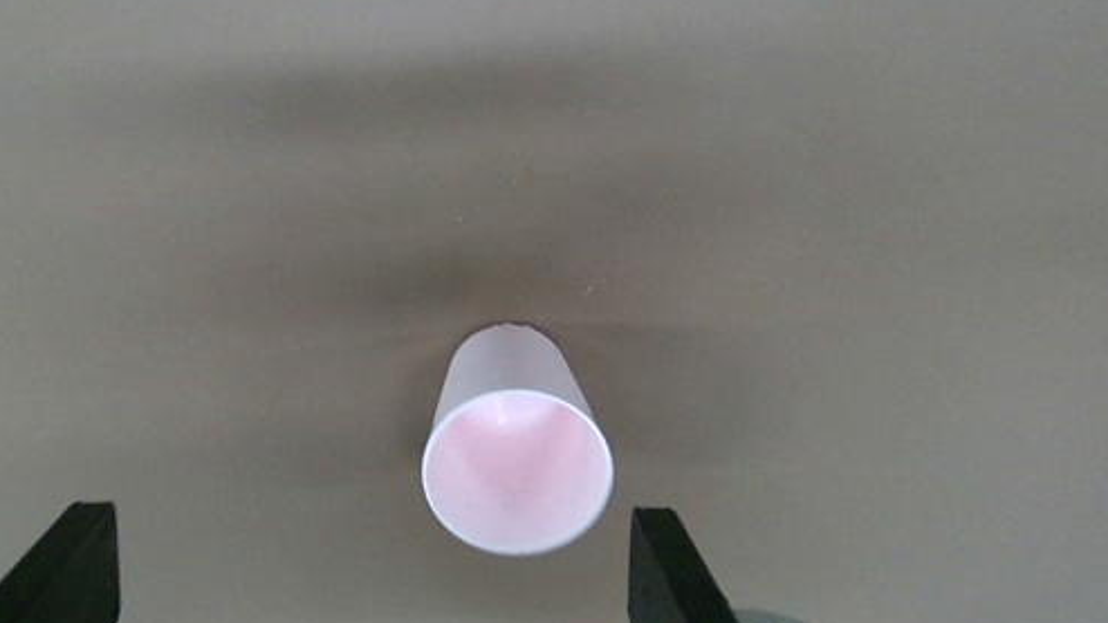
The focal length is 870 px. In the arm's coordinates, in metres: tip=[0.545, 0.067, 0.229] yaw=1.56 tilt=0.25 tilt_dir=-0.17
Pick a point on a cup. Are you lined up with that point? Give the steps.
Cup: pixel (516, 442)
Going straight down, the gripper lands at: (429, 163)
Error right in the image ≈ 0.040 m
Error up in the image ≈ -0.132 m
Image right, in the arm's axes = (cos(yaw), sin(yaw)) = (cos(1.56), sin(1.56)) = (0.011, 1.000)
Image up, in the arm's axes = (-sin(yaw), cos(yaw)) = (-1.000, 0.011)
Move = error right · image right + error up · image up = 0.040 · (0.011, 1.000) + (-0.132) · (-1.000, 0.011) = (0.132, 0.039) m
Target = tip + move = (0.545, 0.067) + (0.132, 0.039) = (0.677, 0.106) m
Distance to move = √(0.132² + 0.039²) = 0.138 m
Lined up (within 0.02 m)? 0.138 ≥ 0.02, so no
